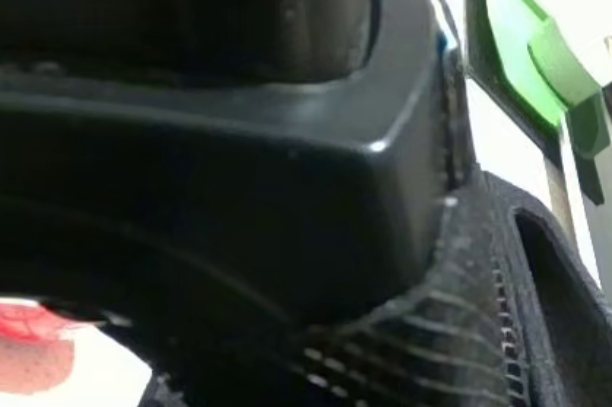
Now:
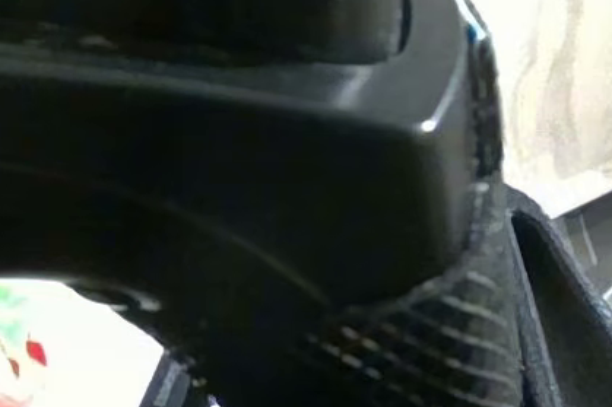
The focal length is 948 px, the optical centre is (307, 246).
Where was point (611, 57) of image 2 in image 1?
out of view
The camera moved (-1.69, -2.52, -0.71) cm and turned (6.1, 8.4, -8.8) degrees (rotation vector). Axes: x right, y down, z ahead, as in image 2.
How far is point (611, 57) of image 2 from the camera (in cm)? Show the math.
In image 1: out of view, so can't triangulate
Depth by eye ≈ 150.3 cm
